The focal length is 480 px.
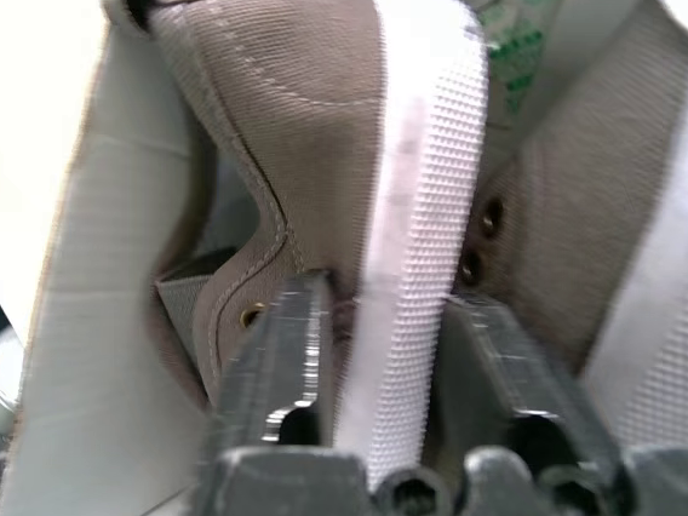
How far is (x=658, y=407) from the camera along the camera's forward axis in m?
0.070

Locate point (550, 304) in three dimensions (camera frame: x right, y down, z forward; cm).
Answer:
(3.5, 0.8, 8.1)

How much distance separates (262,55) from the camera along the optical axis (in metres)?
0.089

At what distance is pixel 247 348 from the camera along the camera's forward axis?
0.070 meters

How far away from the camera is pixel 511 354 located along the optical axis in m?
0.069

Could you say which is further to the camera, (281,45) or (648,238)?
(281,45)

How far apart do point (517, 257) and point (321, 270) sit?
38 mm

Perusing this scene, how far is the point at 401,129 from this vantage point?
0.278 ft

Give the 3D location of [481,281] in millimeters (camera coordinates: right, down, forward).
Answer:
(27, 5, 93)

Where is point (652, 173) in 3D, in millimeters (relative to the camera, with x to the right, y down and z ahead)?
(46, -12, 70)

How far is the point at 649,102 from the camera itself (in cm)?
7.6

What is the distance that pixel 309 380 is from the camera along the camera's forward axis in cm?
6.3

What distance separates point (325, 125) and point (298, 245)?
0.028 metres

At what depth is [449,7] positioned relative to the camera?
0.318 feet

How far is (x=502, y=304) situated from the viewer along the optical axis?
0.277 ft

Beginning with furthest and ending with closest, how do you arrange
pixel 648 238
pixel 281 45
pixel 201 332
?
pixel 201 332 > pixel 281 45 > pixel 648 238

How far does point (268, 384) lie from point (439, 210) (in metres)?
0.045

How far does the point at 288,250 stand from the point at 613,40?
7.4 centimetres

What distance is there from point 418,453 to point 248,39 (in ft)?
0.290

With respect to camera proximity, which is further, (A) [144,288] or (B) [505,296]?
(A) [144,288]

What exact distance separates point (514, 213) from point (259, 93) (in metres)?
0.052

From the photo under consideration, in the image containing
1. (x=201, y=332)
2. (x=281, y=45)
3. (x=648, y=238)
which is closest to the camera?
(x=648, y=238)
